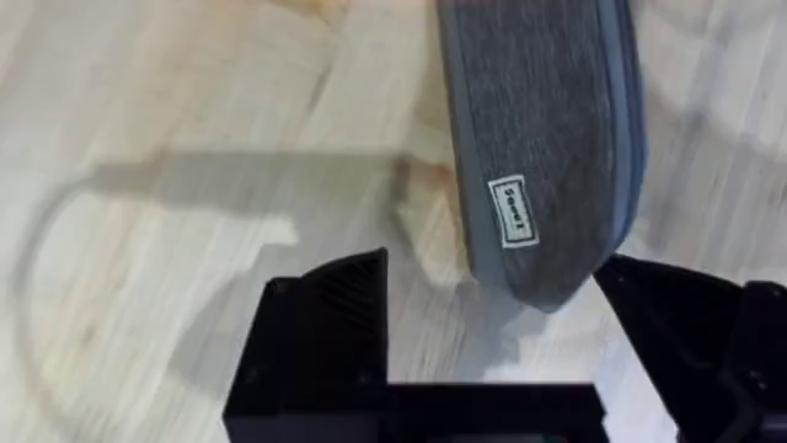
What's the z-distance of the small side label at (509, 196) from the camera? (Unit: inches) ~9.4 in
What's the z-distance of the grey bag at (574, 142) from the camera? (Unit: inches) ~8.0 in
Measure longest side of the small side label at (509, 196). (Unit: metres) ~0.038 m
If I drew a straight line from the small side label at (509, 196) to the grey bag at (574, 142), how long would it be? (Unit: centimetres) ~4.7 cm
